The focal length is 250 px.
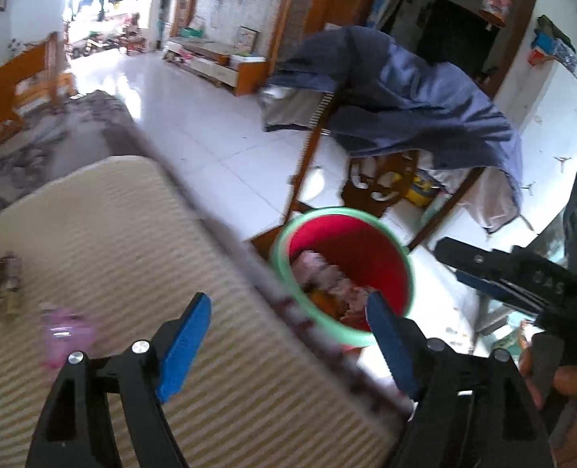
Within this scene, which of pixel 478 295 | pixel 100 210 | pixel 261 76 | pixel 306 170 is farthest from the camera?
pixel 261 76

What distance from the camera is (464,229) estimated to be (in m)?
1.271

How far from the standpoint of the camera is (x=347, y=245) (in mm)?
488

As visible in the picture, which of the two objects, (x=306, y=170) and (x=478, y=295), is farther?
(x=478, y=295)

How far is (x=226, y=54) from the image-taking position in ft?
6.772

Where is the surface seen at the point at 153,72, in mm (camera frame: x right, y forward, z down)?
(-1747, 2384, -2074)

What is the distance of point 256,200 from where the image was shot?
53.50 inches

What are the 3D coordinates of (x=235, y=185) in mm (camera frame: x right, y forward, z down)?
(-302, 1398, -277)

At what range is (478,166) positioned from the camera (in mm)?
321

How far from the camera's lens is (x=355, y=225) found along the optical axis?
0.454 m

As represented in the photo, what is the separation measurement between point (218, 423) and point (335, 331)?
7.04 inches

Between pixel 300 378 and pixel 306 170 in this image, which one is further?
pixel 306 170

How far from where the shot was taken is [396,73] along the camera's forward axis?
35.9 centimetres

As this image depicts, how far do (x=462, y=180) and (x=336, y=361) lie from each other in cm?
49.8

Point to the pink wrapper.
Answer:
(66, 336)

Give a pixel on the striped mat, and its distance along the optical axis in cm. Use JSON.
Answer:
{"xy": [129, 235], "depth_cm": 22.7}

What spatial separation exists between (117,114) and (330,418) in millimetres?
581

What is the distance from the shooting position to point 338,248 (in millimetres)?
498

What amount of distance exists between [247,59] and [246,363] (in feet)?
8.587
